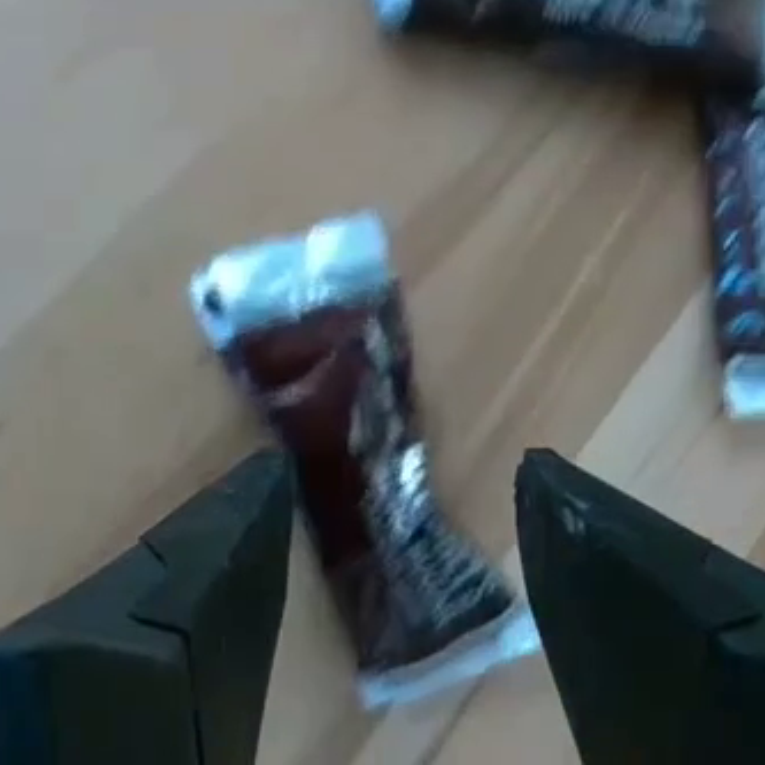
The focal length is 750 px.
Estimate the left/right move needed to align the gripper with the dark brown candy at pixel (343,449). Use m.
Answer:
Left 0.010 m
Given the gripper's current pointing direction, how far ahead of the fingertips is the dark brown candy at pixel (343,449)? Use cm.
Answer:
0.6 cm
